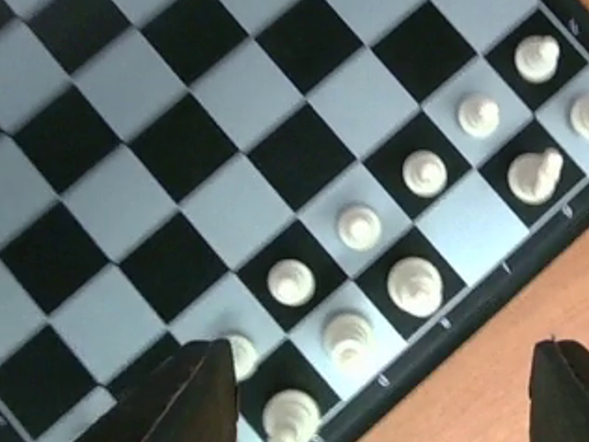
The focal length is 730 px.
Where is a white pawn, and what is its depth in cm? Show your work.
Location: (539, 53)
Opposite edges: (536, 36), (536, 82)
Size in the image = 82 - 36 = 46 px
Actual size ≈ 1.8 cm
Depth = focal length * actual size / size in the image = 730 * 1.8 / 46 = 28.6 cm
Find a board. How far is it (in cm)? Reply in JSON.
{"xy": [66, 196], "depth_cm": 27.4}
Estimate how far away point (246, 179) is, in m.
0.277
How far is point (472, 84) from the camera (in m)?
0.285
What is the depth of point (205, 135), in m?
0.279
